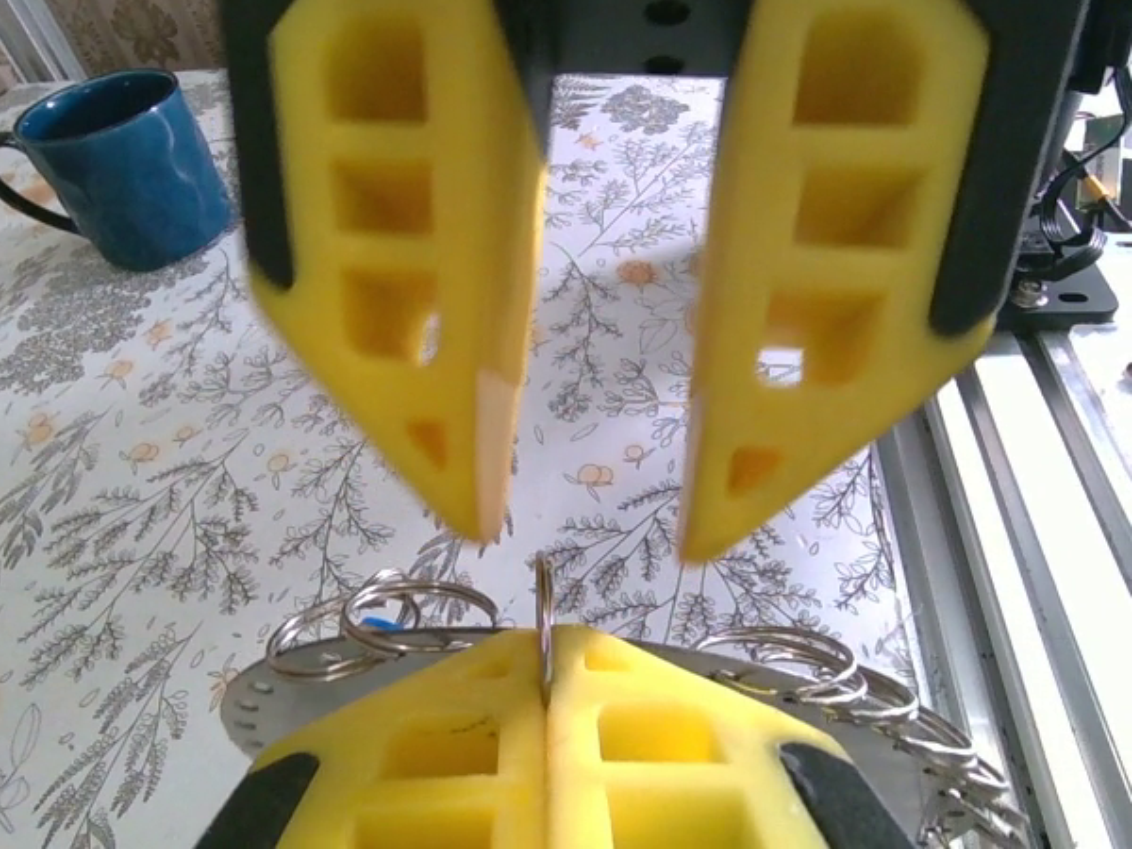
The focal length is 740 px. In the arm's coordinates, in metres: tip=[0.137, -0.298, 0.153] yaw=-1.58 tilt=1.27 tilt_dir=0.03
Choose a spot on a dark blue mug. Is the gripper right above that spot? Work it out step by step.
Dark blue mug: at (116, 142)
Where the gripper would land: below the image
Gap right in the image ≈ -0.223 m
Gap up in the image ≈ 0.318 m
Image right, in the arm's axes = (cos(yaw), sin(yaw)) = (cos(-1.58), sin(-1.58)) = (-0.009, -1.000)
Image up, in the arm's axes = (-sin(yaw), cos(yaw)) = (1.000, -0.009)
Move = gap right · image right + gap up · image up = -0.223 · (-0.009, -1.000) + 0.318 · (1.000, -0.009) = (0.320, 0.220) m
Goal = tip + move = (0.137, -0.298) + (0.320, 0.220) = (0.457, -0.078) m
Length of the move = √(0.320² + 0.220²) = 0.388 m
Lined up (within 0.02 m)? 0.388 ≥ 0.02, so no
